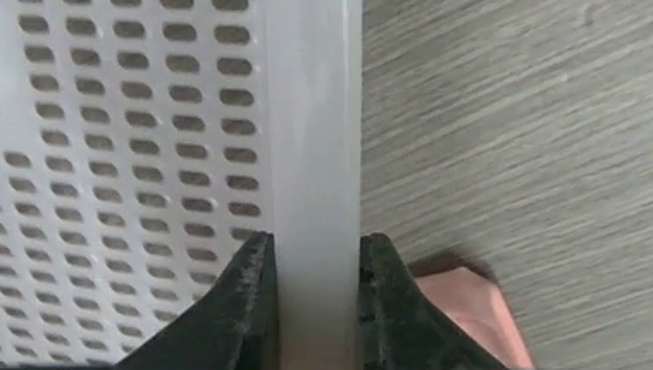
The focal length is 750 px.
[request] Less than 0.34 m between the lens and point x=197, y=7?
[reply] yes
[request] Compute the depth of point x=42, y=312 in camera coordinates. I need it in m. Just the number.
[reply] 0.232
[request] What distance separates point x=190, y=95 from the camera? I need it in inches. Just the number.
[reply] 7.3
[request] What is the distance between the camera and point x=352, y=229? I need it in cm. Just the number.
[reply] 12.3
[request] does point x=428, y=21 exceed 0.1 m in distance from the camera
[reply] yes
